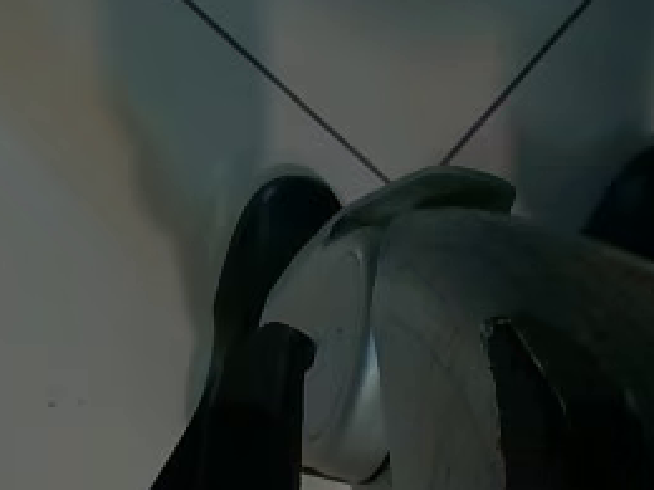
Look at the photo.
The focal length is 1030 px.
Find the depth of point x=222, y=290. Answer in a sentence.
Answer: Looking through the camera, point x=222, y=290 is about 61.6 centimeters away.
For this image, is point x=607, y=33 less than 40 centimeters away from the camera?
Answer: No
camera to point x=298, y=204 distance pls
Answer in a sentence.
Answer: Point x=298, y=204 appears at a camera distance of 60.1 centimeters.
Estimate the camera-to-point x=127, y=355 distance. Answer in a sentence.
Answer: Point x=127, y=355 lies at roughly 62.9 centimeters from the camera.
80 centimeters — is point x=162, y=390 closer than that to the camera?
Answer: Yes
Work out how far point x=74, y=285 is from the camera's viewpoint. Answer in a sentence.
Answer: The range from the camera to point x=74, y=285 is 61.9 centimeters.
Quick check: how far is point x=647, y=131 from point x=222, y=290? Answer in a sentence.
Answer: distance from point x=647, y=131 to point x=222, y=290 is roughly 27.8 centimeters
